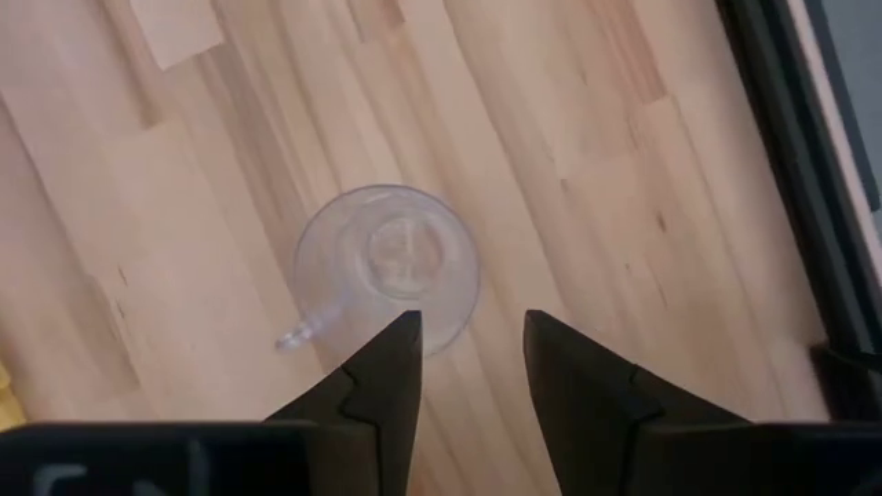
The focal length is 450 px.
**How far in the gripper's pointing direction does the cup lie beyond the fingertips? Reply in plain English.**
Depth-wise, along the approach, the cup lies in front of the fingers by 140 millimeters.

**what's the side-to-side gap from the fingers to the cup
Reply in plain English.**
Laterally, the cup lies away from the gripper tips by 38 millimeters to the left.

